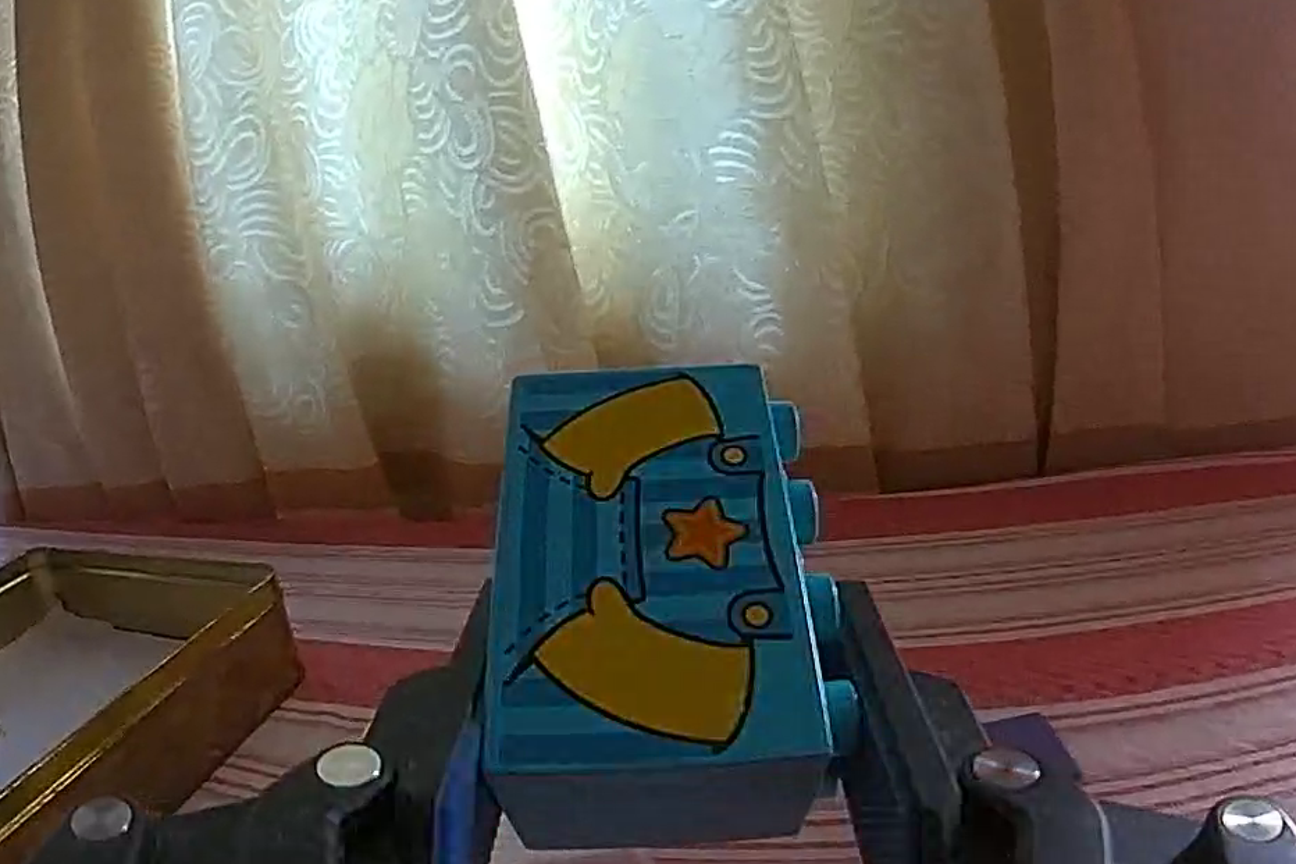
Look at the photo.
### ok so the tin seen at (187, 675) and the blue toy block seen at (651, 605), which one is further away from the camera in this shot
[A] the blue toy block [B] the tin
[B]

